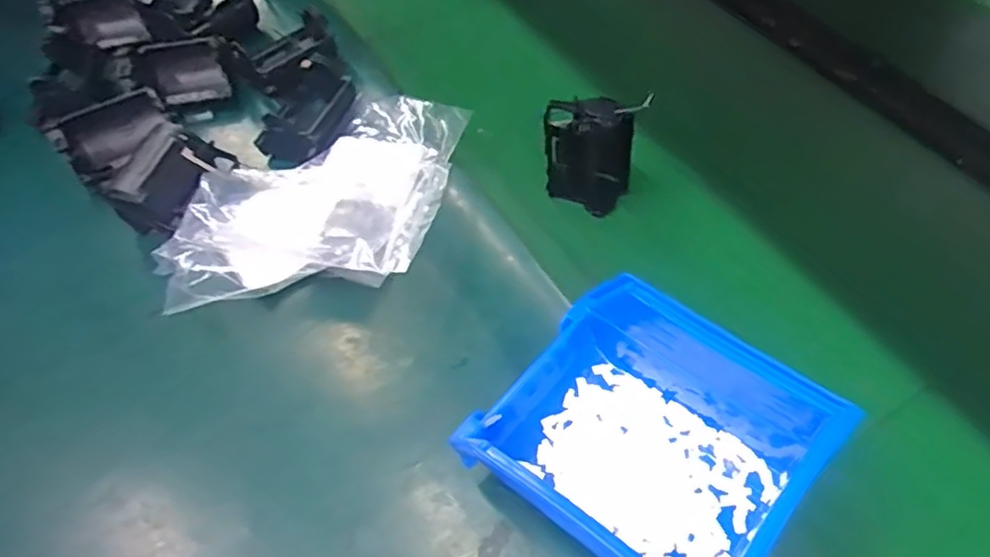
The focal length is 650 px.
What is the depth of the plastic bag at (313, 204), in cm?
42.4
